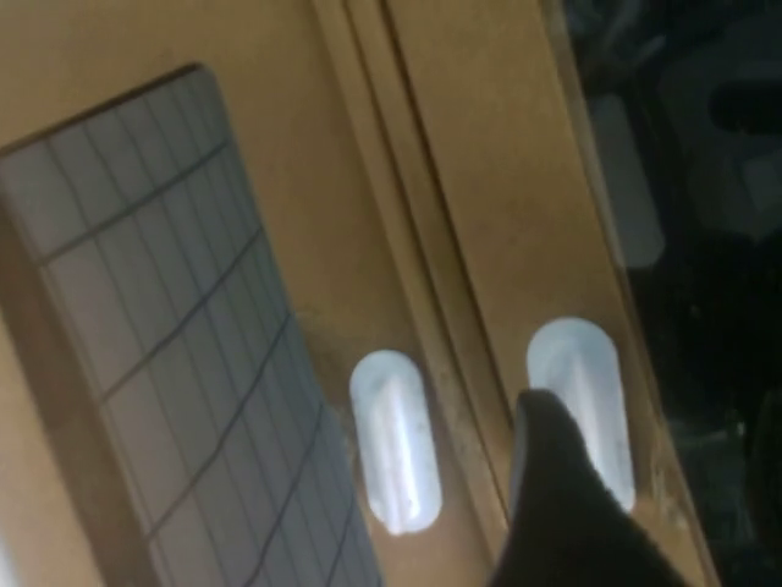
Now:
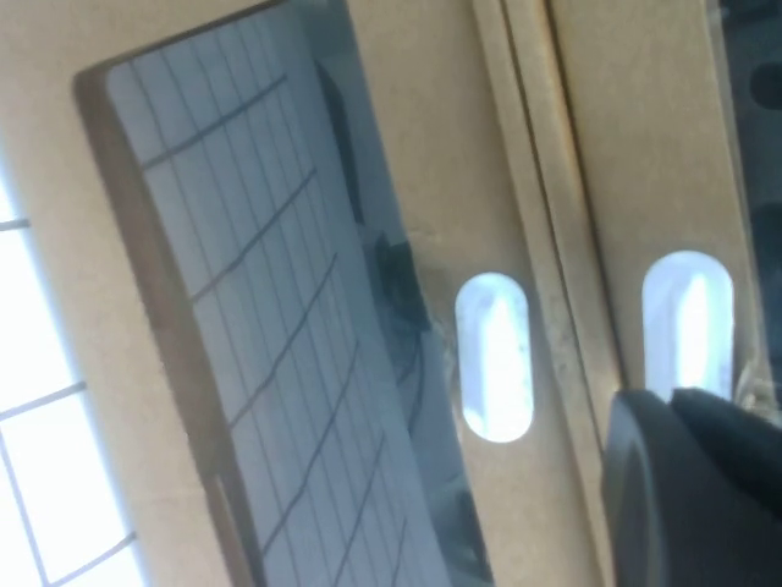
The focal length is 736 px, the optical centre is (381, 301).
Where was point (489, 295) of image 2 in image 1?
[382, 374]
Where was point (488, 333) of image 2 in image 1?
[383, 415]
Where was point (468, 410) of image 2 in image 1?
[374, 500]
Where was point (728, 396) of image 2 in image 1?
[630, 474]
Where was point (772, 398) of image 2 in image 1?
[682, 467]
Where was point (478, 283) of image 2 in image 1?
[370, 362]
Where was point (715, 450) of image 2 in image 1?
on the gripper
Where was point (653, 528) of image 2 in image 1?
on the gripper
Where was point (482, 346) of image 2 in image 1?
[378, 430]
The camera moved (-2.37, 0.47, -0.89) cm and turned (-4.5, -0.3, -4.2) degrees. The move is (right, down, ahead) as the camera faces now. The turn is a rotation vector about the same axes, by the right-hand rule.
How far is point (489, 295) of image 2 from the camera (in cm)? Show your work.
In image 1: (382, 374)
Lens distortion: small
Corrected for the turn = (382, 374) rotated by (4.5, 0.3, 4.2) degrees = (383, 316)
Parallax in x = 383 - 489 = -106 px
Pixels from centre = 383 - 381 = 2 px
Depth = (focal length · move right - pixels from centre · move ahead) / parallax = (736 · (-2.37) - 2 · (-0.89)) / (-106) = (-1744.32 - (-1.78)) / (-106) = -1742.54 / (-106) = 16.4 cm
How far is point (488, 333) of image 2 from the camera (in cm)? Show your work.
In image 1: (383, 415)
Lens distortion: small
Corrected for the turn = (383, 415) rotated by (4.5, 0.3, 4.2) degrees = (381, 356)
Parallax in x = 381 - 488 = -107 px
Pixels from centre = 381 - 381 = 0 px
Depth = (focal length · move right - pixels from centre · move ahead) / parallax = (736 · (-2.37) - 0 · (-0.89)) / (-107) = (-1744.32 - 0) / (-107) = -1744.32 / (-107) = 16.3 cm
